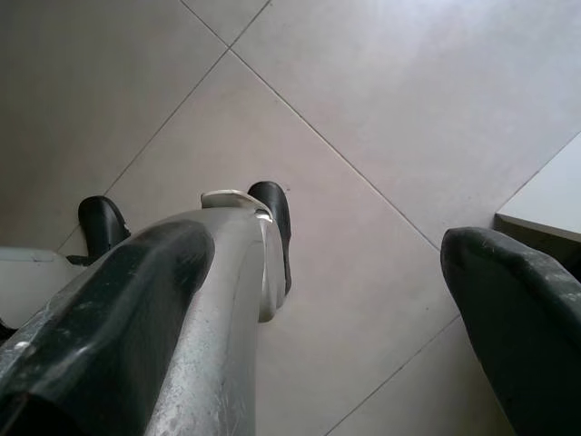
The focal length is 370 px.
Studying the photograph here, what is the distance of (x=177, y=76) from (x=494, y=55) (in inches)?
19.91

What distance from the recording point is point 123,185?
62.7 cm

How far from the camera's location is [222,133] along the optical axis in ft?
1.999

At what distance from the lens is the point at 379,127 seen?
0.596m

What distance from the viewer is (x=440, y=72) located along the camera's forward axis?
0.578m

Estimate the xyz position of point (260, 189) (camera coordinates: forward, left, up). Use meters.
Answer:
(0.596, 0.050, 0.040)

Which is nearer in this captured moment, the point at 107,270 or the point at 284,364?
the point at 107,270

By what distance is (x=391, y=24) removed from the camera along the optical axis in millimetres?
571

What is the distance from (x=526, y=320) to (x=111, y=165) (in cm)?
66.4

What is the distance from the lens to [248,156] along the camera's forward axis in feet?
2.011

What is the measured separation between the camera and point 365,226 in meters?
0.620

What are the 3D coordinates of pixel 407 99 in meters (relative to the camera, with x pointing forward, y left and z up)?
(0.587, -0.186, 0.184)

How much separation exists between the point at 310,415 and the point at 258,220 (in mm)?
521

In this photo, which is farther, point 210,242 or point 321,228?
point 321,228

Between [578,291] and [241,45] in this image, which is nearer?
[578,291]

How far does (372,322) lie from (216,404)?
58.4cm

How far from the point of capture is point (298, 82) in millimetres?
592

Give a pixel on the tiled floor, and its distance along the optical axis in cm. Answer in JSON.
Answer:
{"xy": [381, 108], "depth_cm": 59.1}
